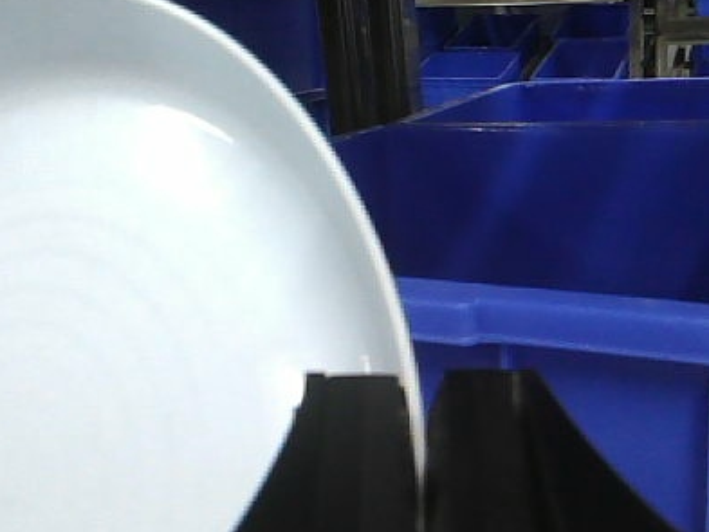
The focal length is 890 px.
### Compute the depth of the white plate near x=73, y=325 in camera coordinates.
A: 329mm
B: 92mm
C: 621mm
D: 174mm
D: 174mm

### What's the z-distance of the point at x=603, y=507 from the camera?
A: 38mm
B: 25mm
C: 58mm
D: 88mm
D: 88mm

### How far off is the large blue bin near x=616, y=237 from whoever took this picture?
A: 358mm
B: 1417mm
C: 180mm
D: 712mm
D: 712mm

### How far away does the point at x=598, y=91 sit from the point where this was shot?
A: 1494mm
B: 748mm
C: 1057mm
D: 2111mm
C: 1057mm

